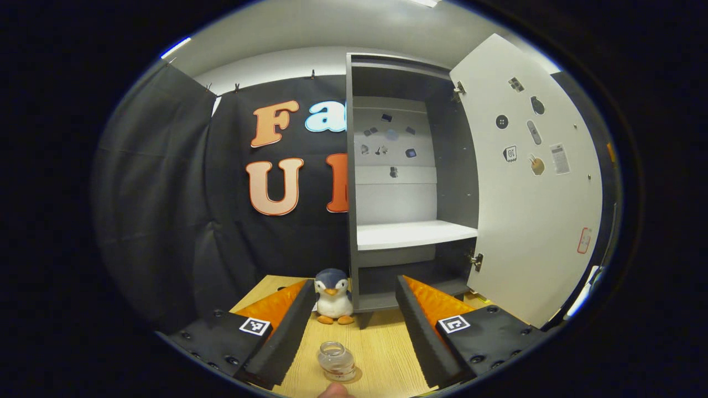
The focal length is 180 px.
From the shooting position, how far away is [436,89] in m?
0.51

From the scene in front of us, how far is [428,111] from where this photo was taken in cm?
65.7

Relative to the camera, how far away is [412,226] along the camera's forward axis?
0.56m

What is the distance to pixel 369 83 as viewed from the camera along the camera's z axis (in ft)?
1.70

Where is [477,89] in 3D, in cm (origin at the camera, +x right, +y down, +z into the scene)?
(35.4, -35.8, 30.4)

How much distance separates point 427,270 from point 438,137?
591 mm

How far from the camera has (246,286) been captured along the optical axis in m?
0.81

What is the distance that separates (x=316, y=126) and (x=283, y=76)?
60.2cm

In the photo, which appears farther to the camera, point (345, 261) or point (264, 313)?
point (345, 261)

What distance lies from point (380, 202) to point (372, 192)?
0.05m

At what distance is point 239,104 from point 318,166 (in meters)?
0.79

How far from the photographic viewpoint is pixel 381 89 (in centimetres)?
57.9

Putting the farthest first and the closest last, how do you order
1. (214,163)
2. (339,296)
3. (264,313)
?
(214,163) > (339,296) > (264,313)

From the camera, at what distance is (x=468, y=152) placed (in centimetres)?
44.7

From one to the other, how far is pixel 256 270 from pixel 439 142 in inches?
46.87

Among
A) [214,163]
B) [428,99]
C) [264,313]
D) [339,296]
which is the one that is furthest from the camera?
[214,163]

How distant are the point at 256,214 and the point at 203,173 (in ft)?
1.44

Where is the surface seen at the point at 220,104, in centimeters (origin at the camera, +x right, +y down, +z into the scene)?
(-91.8, -76.6, 79.5)

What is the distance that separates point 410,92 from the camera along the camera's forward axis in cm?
58.5

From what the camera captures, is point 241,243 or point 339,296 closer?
point 339,296

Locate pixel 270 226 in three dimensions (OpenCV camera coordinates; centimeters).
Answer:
(-40.9, 14.6, 81.3)

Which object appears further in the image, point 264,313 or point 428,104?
point 428,104

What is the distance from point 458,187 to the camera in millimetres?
521
